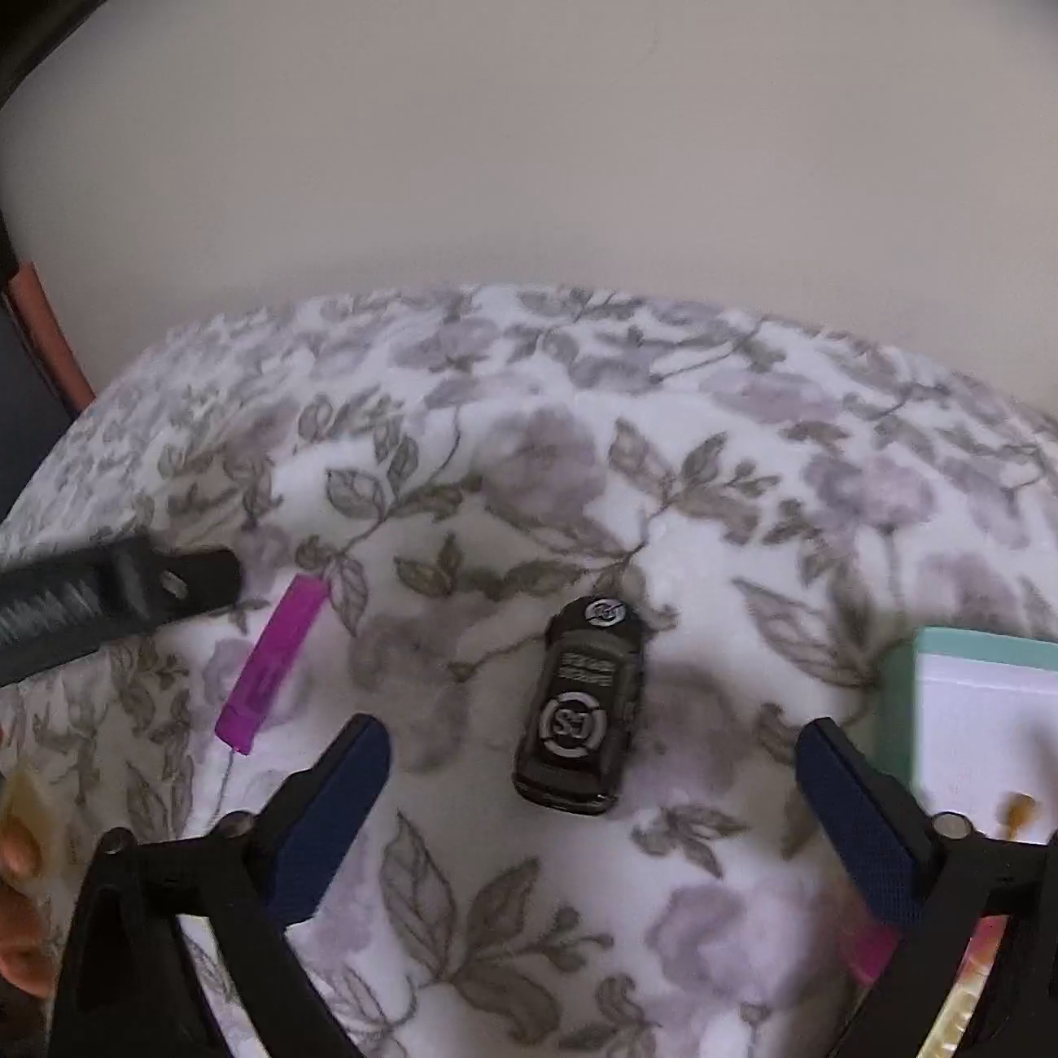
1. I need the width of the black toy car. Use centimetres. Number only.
3.1
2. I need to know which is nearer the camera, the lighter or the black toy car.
black toy car
